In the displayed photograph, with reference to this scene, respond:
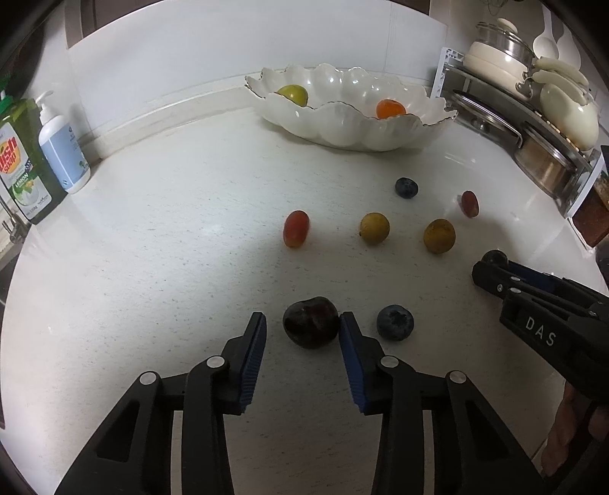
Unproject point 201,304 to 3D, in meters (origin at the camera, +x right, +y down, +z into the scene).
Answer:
(-0.065, 0.030, 0.139)

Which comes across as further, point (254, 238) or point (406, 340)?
point (254, 238)

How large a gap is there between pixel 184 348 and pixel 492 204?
335mm

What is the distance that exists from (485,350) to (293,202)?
0.629ft

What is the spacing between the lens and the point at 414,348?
0.12 metres

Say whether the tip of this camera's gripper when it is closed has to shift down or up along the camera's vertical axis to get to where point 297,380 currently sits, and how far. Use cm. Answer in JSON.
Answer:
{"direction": "down", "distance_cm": 3.1}

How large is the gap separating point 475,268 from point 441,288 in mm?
36

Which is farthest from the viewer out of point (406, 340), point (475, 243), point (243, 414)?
point (475, 243)

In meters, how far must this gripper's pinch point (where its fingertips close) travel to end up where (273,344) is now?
0.02

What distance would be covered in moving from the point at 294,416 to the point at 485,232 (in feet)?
0.75

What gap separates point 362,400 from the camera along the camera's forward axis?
0.218 ft

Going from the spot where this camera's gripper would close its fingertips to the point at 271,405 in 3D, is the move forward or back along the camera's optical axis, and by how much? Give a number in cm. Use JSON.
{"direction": "back", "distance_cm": 2.4}

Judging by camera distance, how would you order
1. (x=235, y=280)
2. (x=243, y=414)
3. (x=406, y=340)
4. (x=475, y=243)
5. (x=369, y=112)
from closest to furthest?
(x=243, y=414), (x=406, y=340), (x=235, y=280), (x=475, y=243), (x=369, y=112)

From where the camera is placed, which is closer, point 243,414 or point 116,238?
point 243,414

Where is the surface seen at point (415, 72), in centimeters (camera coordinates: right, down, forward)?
(27.0, -44.1, 37.4)

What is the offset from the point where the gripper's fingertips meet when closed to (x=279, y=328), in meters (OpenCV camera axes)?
(-0.013, 0.006, 0.002)

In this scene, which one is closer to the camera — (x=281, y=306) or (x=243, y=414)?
(x=243, y=414)

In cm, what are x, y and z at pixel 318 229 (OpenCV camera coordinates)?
(1.2, -2.2, 17.6)

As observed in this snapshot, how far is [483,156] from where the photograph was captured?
285 mm

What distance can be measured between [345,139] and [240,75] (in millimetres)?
262

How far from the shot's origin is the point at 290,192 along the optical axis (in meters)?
0.20

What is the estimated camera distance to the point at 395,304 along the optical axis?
14.1cm

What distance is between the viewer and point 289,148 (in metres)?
0.25

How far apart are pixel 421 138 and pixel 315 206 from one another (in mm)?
144

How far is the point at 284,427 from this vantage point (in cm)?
9.9

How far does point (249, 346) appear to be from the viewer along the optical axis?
8.8cm

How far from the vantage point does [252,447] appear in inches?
3.59
